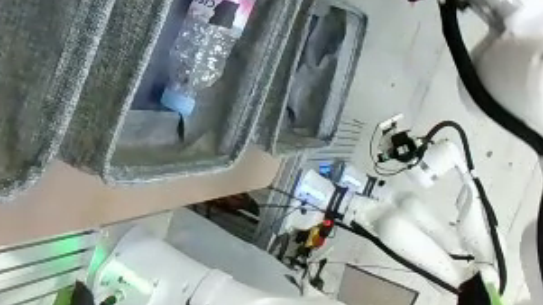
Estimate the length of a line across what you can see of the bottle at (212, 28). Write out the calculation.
Actual size ≈ 5.0 cm
Edges: (187, 17), (236, 39)
Apparent size = √((236 - 187)² + (39 - 17)²) = 54 px
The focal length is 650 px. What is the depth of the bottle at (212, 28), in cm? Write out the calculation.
Depth = focal length · actual size / apparent size = 650 · 5.0 / 54 = 60.2 cm
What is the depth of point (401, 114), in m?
3.67
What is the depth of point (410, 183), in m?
2.24
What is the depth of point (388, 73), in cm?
369.1
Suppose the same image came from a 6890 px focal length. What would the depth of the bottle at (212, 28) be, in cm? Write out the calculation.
Depth = focal length · actual size / apparent size = 6890 · 5.0 / 54 = 638.0 cm
